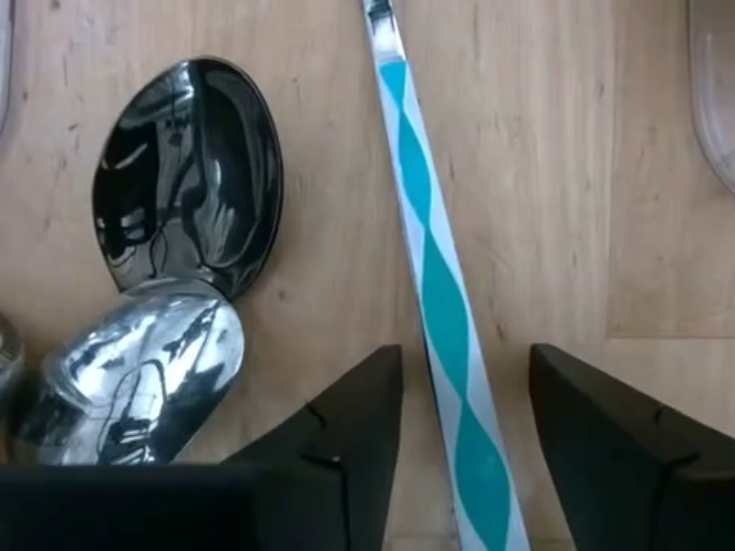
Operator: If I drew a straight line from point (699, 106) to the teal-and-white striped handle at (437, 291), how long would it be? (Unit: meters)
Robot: approximately 0.065 meters
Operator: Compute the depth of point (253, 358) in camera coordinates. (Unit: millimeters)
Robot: approximately 107 millimeters
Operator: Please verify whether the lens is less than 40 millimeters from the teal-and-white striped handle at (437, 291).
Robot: no
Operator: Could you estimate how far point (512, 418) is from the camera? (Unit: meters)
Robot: approximately 0.103 meters
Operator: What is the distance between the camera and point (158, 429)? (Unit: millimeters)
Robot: approximately 92 millimeters
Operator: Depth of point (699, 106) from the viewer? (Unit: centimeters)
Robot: approximately 9.3 centimeters
